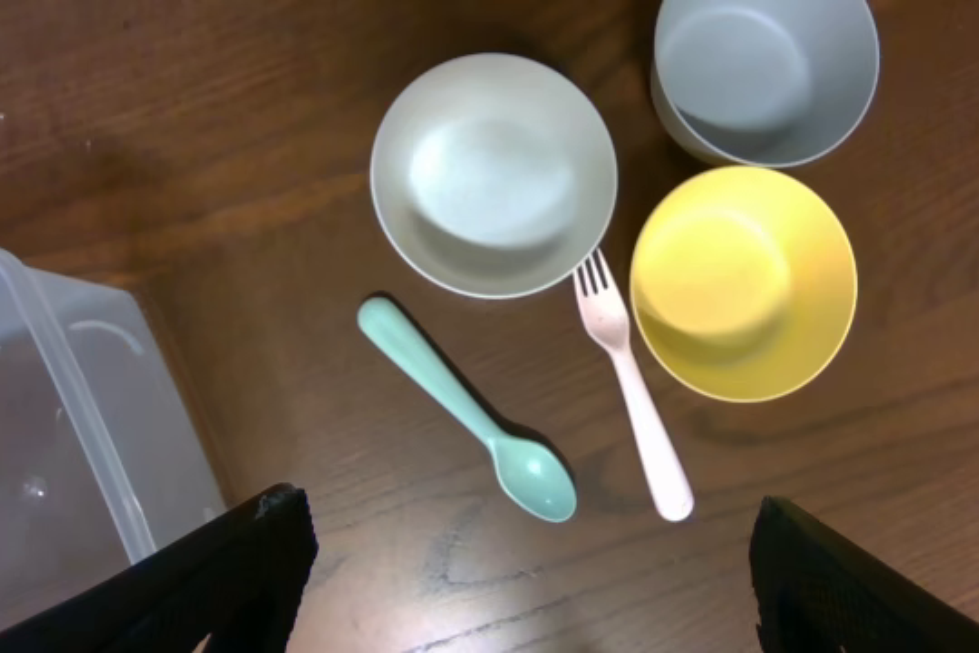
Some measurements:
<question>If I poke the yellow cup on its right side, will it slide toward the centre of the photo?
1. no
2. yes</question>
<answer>2. yes</answer>
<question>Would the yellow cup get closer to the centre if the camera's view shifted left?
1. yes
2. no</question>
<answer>2. no</answer>
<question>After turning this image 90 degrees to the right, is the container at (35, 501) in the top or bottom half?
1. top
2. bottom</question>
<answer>1. top</answer>
